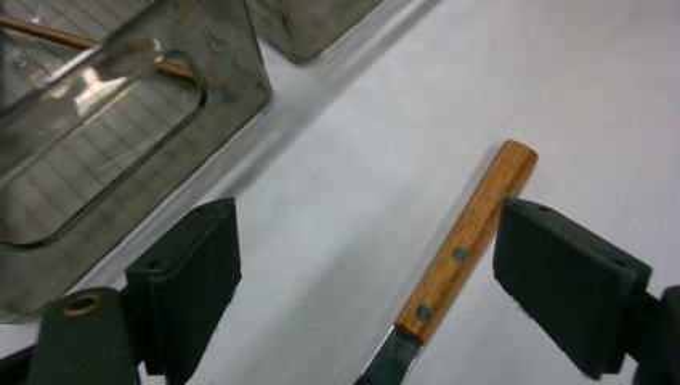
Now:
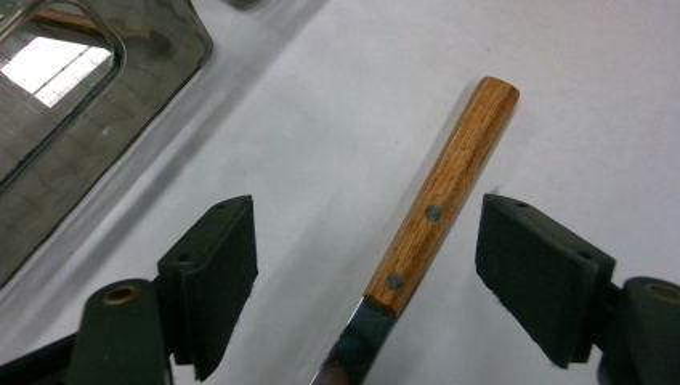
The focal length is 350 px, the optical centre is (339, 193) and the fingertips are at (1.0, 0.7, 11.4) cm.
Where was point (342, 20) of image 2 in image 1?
[384, 81]
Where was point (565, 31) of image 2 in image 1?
[578, 106]
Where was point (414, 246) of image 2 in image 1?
[442, 282]
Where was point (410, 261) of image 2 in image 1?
[438, 295]
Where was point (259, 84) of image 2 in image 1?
[309, 129]
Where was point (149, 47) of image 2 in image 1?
[223, 93]
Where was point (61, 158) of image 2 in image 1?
[138, 183]
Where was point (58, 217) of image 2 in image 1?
[125, 231]
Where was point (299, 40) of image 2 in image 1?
[346, 95]
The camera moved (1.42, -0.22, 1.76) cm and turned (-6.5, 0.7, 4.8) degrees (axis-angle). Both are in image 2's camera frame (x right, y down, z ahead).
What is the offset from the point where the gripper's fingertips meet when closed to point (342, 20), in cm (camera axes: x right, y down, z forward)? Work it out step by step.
In image 1: (384, 81)
Lens distortion: small
Without the rotation = (384, 81) rotated by (6.5, -0.7, -4.8) degrees = (370, 32)
Shift in x = 370 - 342 = 28 px
Pixels from centre = 370 - 339 = 31 px
Depth = (focal length × move right - pixels from centre × move ahead) / shift = (350 × 1.42 - 31 × 1.76) / 28 = (497 - 54.56) / 28 = 442.44 / 28 = 15.8 cm
Right of the camera = (x - centre x) × depth / focal length = (342 - 339) × 15.8 / 350 = 0.1 cm
Down from the camera = (y - centre y) × depth / focal length = (20 - 193) × 15.8 / 350 = -7.8 cm
Offset = (right, down, depth) - fingertips = (0.1, -7.8, 15.8) - (1.0, 0.7, 11.4) = (-0.9, -8.5, 4.4) cm
Between the fingers? no
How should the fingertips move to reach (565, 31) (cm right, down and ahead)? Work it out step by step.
In image 1: (578, 106)
Lens distortion: small, but the shift is too small to rely on once the turn is undone
Depth ≈ 15.0 cm
Right of the camera = (x - centre x) × depth / focal length = (565 - 339) × 15.0 / 350 = 9.7 cm
Down from the camera = (y - centre y) × depth / focal length = (31 - 193) × 15.0 / 350 = -6.9 cm
Offset = (right, down, depth) - fingertips = (9.7, -6.9, 15.0) - (1.0, 0.7, 11.4) = (8.7, -7.6, 3.6) cm
Between the fingers? no
